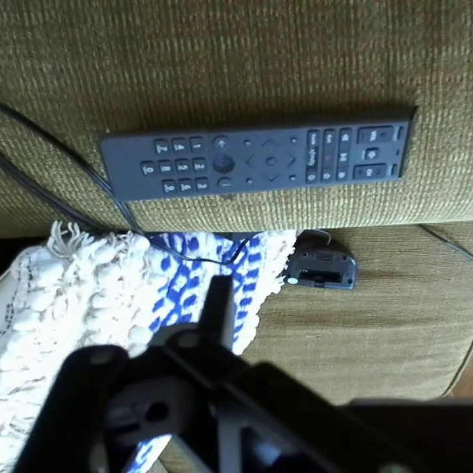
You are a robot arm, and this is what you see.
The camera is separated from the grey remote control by 0.269 metres.
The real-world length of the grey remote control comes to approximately 0.169 metres.
